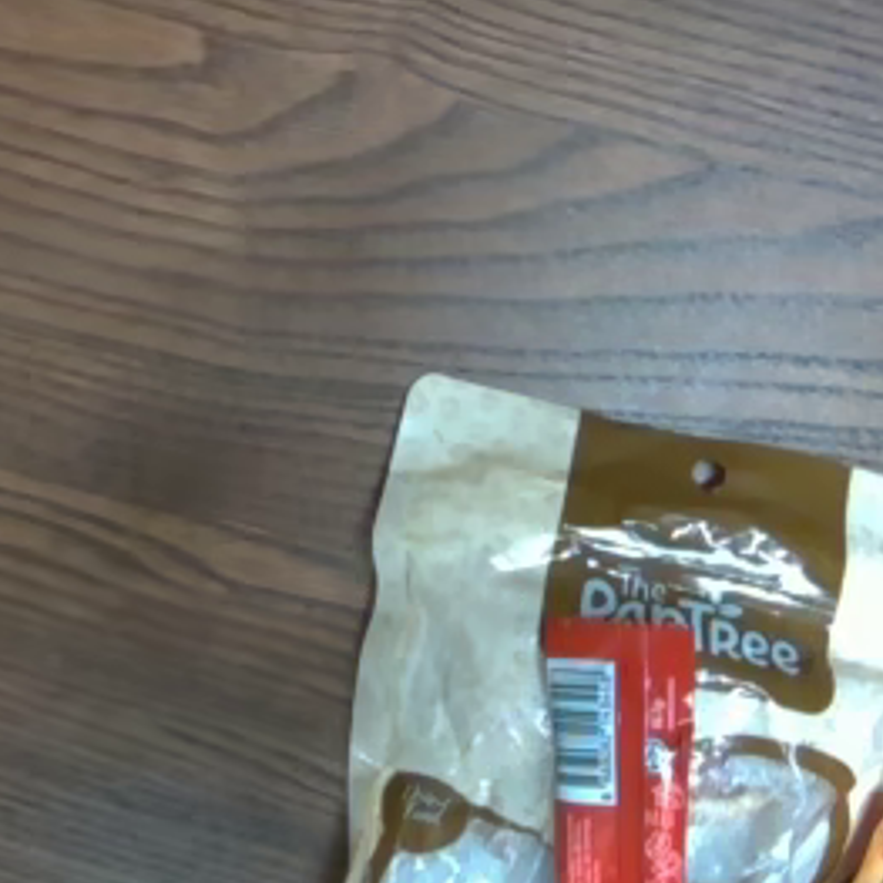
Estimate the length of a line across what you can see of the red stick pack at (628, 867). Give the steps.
Real size ≈ 2.8 cm
Edges: (559, 867), (683, 867)
Size in pixels = 683 - 559 = 124 px
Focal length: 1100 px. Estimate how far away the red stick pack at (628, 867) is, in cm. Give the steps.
Depth = focal length * real size / size in pixels = 1100 * 2.8 / 124 = 24.8 cm
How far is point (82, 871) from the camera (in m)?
0.294
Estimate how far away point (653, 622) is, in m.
0.246
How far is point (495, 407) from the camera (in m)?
0.276
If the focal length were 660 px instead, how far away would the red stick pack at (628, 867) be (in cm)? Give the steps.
Depth = focal length * real size / size in pixels = 660 * 2.8 / 124 = 14.9 cm
